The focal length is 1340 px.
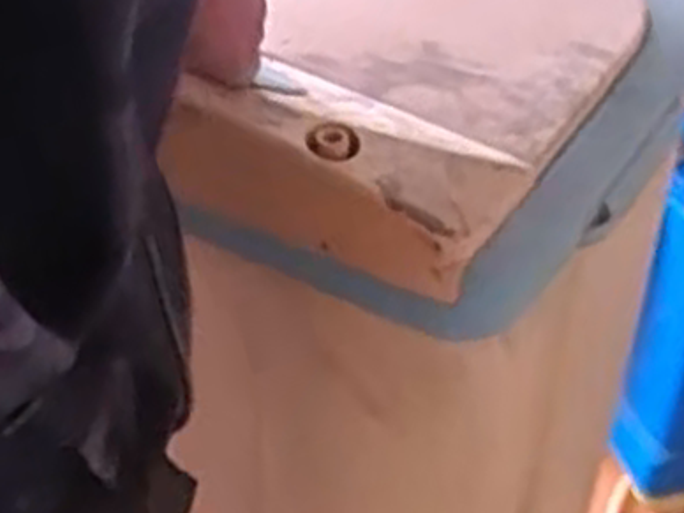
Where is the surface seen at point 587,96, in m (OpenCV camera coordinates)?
(0.150, -0.098, 0.805)

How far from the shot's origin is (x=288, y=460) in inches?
33.95

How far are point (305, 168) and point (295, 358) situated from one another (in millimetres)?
144

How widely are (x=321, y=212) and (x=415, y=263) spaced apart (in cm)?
5.7

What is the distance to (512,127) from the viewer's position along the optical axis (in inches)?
30.08

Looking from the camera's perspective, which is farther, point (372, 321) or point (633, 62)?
point (633, 62)

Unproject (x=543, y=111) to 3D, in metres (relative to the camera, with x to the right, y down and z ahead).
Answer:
(0.118, -0.085, 0.778)

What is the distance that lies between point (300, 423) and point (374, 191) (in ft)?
0.652

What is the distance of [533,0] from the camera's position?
90.9cm

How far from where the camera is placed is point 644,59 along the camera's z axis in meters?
0.843

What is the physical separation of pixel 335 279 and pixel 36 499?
0.851 feet

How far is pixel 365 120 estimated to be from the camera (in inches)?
29.19

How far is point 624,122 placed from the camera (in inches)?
32.15

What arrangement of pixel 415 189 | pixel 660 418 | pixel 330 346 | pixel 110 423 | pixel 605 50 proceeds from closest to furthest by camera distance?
pixel 110 423 → pixel 415 189 → pixel 330 346 → pixel 605 50 → pixel 660 418

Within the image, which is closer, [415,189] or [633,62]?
[415,189]

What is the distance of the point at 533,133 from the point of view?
2.505ft

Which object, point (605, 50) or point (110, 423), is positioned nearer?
point (110, 423)

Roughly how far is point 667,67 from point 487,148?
19.4 cm

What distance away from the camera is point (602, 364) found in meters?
1.079

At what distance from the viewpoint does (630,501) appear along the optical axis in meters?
1.534

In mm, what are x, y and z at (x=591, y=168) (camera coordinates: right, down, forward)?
(148, -52, 787)

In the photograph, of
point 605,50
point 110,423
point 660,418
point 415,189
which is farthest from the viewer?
point 660,418

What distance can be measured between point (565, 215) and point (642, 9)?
19.6cm
